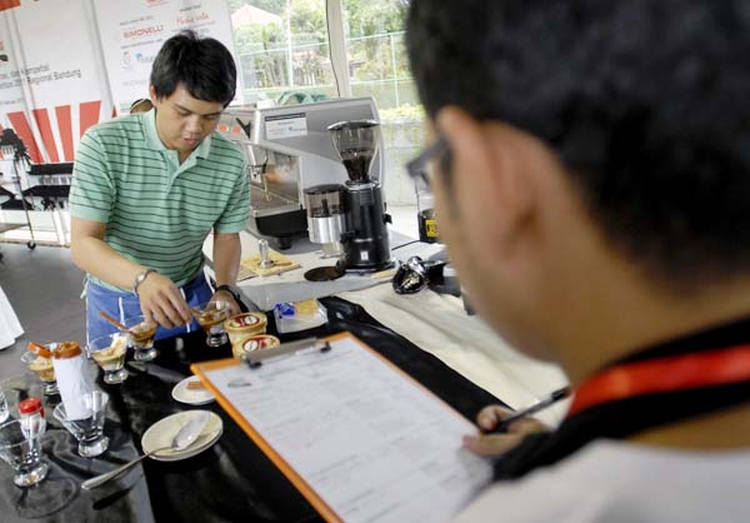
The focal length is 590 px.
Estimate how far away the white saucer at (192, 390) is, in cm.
118.1
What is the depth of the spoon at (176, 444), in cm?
101.0
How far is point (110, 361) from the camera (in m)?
1.313
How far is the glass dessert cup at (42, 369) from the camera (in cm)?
130.9
